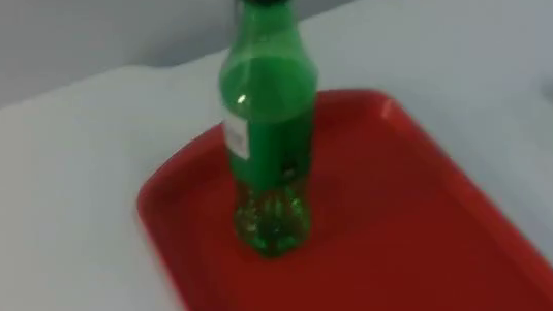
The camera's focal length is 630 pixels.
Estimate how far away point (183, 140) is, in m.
0.597
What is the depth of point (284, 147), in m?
0.396
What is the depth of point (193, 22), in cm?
65.7
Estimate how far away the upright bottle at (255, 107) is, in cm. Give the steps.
Actual size ≈ 5.6 cm
Edges: (223, 107), (314, 107)
Apparent size = 314 - 223 = 91 px
Distance = focal length × actual size / apparent size = 630 × 5.6 / 91 = 38.8 cm
